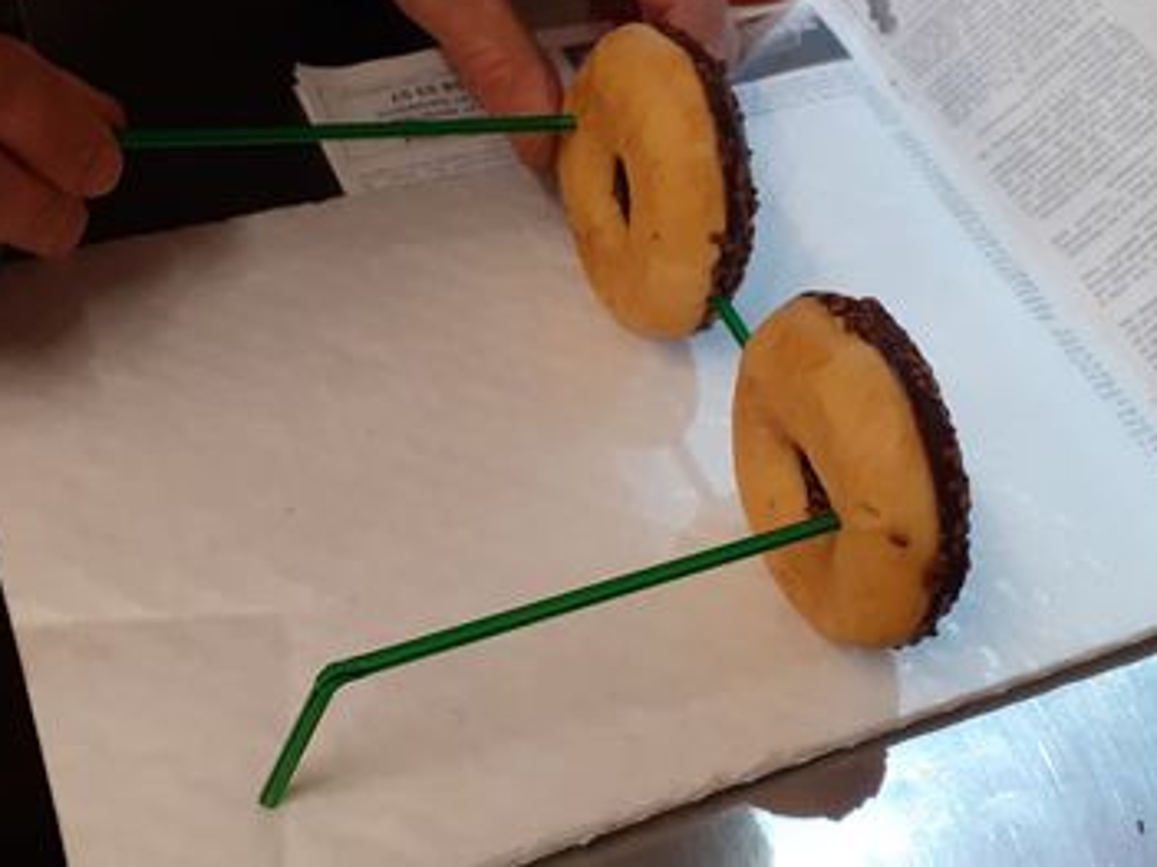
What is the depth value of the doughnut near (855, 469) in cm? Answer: about 63 centimeters
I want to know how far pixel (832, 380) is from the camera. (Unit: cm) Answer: about 63 centimeters
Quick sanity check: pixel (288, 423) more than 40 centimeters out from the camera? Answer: yes
